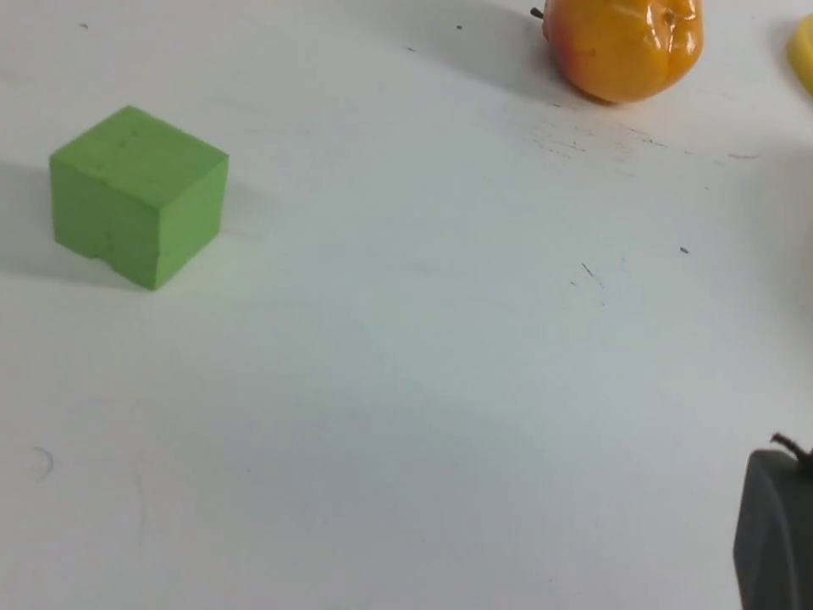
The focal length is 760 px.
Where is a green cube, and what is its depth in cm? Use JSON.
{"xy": [140, 195], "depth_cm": 20.9}
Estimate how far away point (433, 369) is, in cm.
24.7
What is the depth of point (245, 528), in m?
0.191
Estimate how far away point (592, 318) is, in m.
0.292
